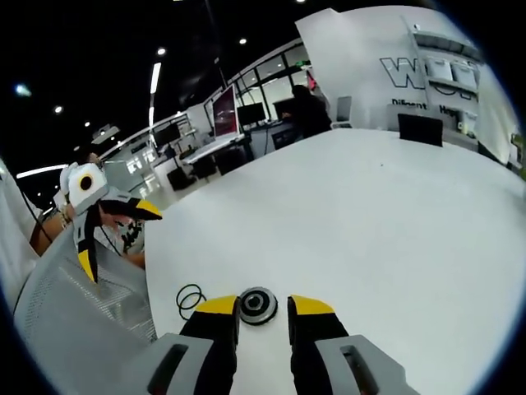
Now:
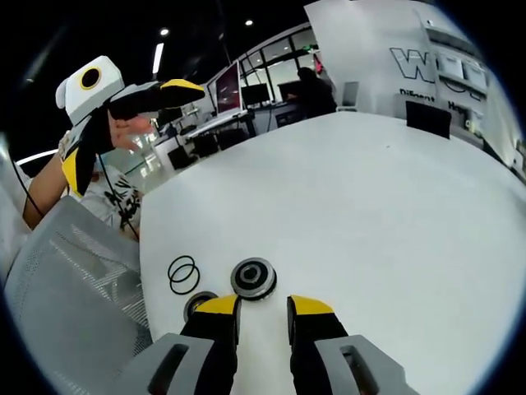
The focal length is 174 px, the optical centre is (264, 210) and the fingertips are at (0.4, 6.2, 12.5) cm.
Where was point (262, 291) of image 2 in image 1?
[265, 316]
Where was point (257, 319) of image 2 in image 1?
[261, 340]
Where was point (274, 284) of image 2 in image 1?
[275, 310]
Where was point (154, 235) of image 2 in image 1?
[159, 263]
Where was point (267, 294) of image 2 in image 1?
[270, 319]
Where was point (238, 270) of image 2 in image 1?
[243, 298]
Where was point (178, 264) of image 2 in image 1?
[186, 292]
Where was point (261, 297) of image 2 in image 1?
[265, 322]
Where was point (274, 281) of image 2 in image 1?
[275, 308]
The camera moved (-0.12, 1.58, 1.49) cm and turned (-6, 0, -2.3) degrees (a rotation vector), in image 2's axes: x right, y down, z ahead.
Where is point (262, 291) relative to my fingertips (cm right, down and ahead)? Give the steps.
In image 1: (265, 316)
Lens distortion: too large to triangulate
Depth ≈ 13.7 cm
Right of the camera ≈ -0.2 cm
Down from the camera ≈ 6.9 cm
Offset = (right, down, depth) − fingertips = (-0.2, 6.9, 13.7) − (0.4, 6.2, 12.5) = (-0.6, 0.7, 1.2) cm
Would the fingertips close on that exact spot? maybe
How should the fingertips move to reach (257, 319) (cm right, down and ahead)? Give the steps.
In image 1: (261, 340)
Lens distortion: too large to triangulate
Depth ≈ 13.2 cm
Right of the camera ≈ -0.6 cm
Down from the camera ≈ 9.6 cm
Offset = (right, down, depth) − fingertips = (-0.6, 9.6, 13.2) − (0.4, 6.2, 12.5) = (-1.0, 3.4, 0.7) cm
Would the fingertips close on that exact spot? no
